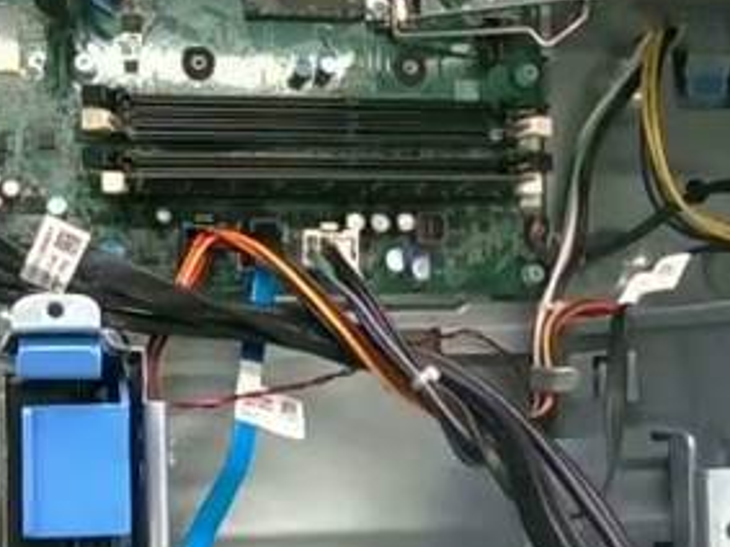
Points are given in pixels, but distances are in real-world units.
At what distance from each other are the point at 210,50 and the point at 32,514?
0.206m

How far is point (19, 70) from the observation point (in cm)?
33.8

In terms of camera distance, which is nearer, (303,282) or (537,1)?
(303,282)

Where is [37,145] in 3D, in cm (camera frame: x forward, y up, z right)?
(33.6, 4.3, -10.9)

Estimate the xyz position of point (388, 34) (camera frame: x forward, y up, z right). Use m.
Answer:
(0.372, 0.084, 0.007)

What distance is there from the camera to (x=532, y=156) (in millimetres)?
363

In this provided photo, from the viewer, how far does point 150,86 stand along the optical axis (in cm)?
34.9

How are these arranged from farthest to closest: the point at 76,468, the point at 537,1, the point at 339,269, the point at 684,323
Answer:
the point at 537,1 → the point at 339,269 → the point at 684,323 → the point at 76,468

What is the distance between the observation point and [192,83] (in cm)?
35.3

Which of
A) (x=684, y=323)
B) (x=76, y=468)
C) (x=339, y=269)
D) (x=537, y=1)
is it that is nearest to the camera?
(x=76, y=468)

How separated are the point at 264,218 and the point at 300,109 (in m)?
0.040

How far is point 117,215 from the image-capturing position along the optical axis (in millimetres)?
339

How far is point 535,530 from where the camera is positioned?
10.55 inches

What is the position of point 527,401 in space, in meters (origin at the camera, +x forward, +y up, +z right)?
(0.375, -0.046, 0.058)

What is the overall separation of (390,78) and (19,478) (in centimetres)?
22.2

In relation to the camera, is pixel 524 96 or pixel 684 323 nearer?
pixel 684 323

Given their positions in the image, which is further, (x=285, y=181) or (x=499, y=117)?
(x=499, y=117)

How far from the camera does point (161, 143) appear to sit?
1.116 feet

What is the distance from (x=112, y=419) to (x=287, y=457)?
174 mm

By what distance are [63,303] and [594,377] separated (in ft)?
0.636

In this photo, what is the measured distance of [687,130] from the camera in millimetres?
410

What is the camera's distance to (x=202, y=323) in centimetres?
28.8

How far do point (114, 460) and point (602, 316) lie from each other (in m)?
0.198
